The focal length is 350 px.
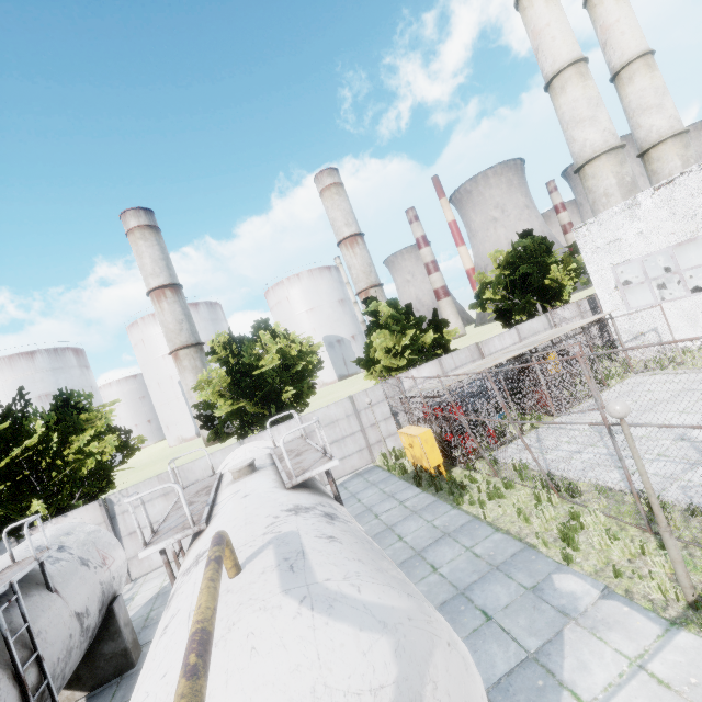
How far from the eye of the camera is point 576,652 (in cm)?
555

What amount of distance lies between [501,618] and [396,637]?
541cm

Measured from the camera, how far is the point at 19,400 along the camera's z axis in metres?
15.0

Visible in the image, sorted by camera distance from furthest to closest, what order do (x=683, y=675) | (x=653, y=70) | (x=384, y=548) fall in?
(x=653, y=70) > (x=384, y=548) > (x=683, y=675)

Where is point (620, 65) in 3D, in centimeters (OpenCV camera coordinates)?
(1976, -2096, 2575)

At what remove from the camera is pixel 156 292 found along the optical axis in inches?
2311

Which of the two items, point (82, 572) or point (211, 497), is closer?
point (211, 497)

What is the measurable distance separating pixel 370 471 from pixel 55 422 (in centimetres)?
1467

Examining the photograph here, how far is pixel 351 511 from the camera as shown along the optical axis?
13641 mm

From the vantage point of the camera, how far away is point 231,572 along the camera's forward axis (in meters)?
3.28

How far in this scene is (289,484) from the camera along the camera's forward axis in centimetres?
584

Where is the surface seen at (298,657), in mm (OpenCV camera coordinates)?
(-359, 2115, 2422)

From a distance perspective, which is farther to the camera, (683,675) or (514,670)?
(514,670)

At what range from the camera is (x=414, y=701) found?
2.43m

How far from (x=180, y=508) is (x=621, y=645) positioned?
7804mm

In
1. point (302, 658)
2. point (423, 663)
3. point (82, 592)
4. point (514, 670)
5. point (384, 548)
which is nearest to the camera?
point (302, 658)

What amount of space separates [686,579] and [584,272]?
2170 cm

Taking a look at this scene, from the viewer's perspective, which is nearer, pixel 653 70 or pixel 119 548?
pixel 119 548

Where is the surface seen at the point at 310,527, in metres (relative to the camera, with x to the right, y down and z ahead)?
(-0.47, 2.08, 4.14)

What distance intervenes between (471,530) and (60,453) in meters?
15.6

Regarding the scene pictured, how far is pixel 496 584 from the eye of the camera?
24.6 feet

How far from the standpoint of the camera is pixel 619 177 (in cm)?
2252

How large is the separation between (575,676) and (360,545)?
441 cm
